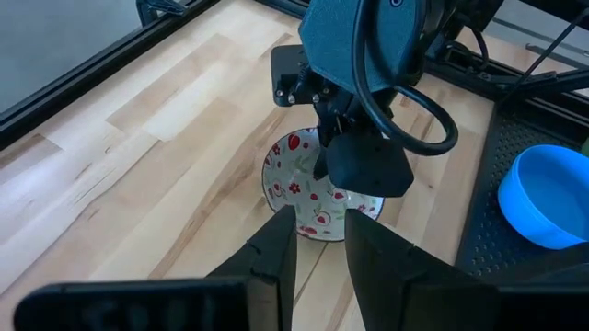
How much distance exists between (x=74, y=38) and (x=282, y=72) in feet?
6.793

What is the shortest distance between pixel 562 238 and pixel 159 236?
1.304ft

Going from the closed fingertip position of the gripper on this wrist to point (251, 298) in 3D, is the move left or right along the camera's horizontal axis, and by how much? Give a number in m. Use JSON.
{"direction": "left", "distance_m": 0.016}

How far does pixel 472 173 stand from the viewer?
1.240ft

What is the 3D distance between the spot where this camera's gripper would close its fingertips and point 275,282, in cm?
5.3

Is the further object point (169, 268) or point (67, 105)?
point (67, 105)

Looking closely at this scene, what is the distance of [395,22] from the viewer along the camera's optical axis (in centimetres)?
14.2

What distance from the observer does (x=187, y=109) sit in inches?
15.16

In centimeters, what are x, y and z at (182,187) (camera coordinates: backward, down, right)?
(-32.7, 2.1, -12.6)

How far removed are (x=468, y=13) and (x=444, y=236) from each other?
0.955 ft

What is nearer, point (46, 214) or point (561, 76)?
point (46, 214)

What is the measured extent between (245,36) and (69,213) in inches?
13.65

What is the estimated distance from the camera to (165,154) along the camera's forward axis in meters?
0.347

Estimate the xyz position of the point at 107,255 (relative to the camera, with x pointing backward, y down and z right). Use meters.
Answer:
(-0.281, 0.083, -0.181)

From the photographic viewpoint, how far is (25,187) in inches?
12.15

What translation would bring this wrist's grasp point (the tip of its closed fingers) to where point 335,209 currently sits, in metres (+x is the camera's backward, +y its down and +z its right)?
(-0.214, 0.025, 0.031)

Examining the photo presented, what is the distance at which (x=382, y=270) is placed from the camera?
72 millimetres

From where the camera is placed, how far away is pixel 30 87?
1482mm

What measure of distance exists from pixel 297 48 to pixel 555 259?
0.235 m

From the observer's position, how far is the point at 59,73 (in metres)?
1.552

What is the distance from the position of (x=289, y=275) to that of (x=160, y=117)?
0.353 m

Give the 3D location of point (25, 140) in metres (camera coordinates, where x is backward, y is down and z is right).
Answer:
(-0.337, -0.032, -0.311)

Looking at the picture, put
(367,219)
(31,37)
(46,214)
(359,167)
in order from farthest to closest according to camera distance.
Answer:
(31,37), (46,214), (359,167), (367,219)

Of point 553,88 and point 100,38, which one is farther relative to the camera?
point 100,38

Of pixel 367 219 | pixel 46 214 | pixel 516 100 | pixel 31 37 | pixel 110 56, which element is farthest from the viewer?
pixel 31 37

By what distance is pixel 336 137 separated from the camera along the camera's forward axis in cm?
22.7

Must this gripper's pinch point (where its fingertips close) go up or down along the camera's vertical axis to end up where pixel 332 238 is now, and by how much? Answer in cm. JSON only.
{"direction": "down", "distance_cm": 5.1}
